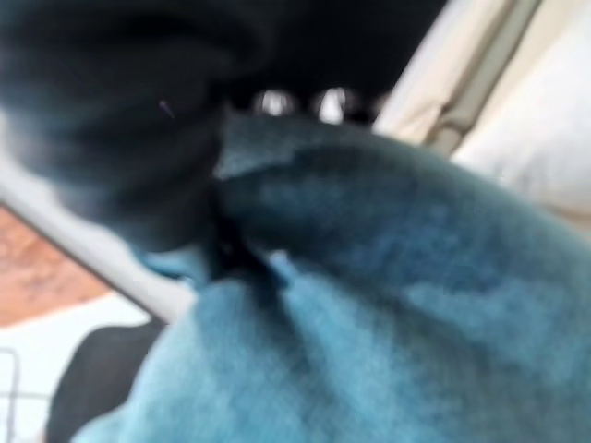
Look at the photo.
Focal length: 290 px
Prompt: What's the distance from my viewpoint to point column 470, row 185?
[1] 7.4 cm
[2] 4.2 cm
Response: 1

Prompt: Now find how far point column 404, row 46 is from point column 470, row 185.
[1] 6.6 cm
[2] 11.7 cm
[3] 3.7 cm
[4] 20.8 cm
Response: 3

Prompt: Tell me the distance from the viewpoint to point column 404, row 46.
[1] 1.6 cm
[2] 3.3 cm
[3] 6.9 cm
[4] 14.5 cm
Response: 3

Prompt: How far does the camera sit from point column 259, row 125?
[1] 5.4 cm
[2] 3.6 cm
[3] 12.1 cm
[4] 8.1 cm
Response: 4

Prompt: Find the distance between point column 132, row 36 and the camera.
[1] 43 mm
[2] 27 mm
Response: 1

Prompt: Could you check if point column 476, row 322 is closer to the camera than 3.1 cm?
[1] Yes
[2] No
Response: 2

